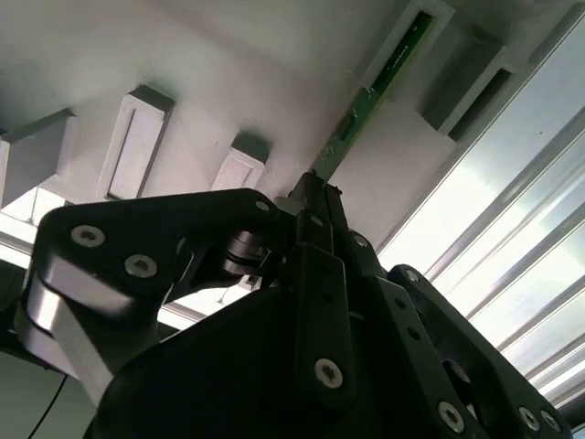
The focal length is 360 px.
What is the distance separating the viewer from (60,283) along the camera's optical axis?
0.228 ft

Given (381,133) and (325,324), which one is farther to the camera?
(381,133)

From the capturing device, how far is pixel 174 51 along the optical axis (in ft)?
0.485

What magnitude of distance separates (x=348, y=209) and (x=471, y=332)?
0.296 ft

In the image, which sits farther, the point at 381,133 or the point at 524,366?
the point at 524,366

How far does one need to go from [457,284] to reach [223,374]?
0.616 feet

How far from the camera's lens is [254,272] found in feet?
0.375

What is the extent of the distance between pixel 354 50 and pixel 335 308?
4.31 inches

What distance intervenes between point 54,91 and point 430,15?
0.156 meters

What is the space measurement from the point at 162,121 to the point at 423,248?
0.149 meters

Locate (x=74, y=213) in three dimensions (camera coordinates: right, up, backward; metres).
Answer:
(-0.047, 0.001, -0.078)

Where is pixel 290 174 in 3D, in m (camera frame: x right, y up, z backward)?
(0.000, 0.020, -0.175)

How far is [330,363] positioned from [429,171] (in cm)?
13.1

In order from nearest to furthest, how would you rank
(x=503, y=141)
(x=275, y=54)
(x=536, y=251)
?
(x=275, y=54)
(x=503, y=141)
(x=536, y=251)

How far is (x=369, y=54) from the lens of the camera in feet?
0.480

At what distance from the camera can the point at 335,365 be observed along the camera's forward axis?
0.221 feet

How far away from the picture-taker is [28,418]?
3.968ft

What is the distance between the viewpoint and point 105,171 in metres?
0.165

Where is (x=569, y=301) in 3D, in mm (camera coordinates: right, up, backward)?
(170, -52, -218)

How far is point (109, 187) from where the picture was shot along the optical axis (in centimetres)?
17.0

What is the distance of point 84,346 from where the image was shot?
0.223 feet

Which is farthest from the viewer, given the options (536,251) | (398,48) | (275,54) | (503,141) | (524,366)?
(524,366)

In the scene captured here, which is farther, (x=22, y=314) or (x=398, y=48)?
(x=398, y=48)
